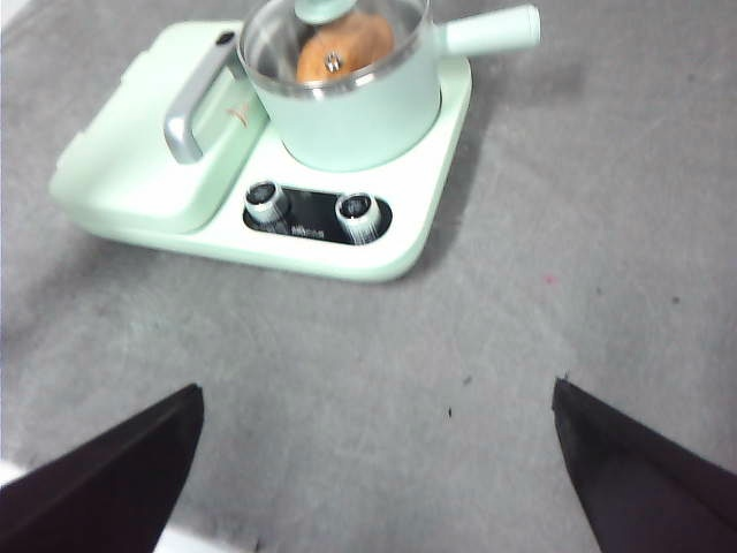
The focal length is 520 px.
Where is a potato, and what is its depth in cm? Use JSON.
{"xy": [343, 47], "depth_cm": 40.1}
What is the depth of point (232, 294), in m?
0.48
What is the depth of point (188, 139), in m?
0.43
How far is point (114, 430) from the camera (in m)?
0.10
